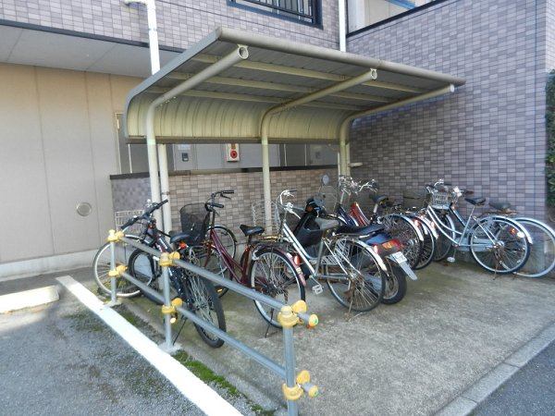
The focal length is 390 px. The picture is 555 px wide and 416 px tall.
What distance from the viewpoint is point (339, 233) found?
416 centimetres

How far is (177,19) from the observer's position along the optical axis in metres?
5.74

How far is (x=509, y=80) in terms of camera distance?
17.2 feet

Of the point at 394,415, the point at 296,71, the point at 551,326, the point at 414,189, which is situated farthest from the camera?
the point at 414,189

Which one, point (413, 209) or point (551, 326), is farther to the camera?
point (413, 209)

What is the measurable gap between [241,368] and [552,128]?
4784 mm

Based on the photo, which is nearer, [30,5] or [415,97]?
[30,5]

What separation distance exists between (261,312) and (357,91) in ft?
11.3

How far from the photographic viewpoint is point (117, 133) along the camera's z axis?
6723mm

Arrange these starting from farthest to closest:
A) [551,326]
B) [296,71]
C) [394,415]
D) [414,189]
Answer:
[414,189] → [296,71] → [551,326] → [394,415]

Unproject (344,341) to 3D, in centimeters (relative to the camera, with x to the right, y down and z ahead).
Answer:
(59, 119, 342)

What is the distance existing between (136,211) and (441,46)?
5.31 meters

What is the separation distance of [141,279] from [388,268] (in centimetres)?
288

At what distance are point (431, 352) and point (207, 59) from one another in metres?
3.36

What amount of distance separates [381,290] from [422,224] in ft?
6.24

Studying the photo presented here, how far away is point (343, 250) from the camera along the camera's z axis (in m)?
4.01

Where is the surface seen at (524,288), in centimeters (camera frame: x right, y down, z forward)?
(295, 97, 461)

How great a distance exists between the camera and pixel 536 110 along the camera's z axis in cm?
500

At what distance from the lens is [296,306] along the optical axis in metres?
2.05

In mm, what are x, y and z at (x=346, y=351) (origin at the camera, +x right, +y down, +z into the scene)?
(580, 1210, 3244)

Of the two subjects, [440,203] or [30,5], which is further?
[440,203]

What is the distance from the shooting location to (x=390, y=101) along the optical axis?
6.15 meters

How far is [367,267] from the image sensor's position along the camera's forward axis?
13.2 feet
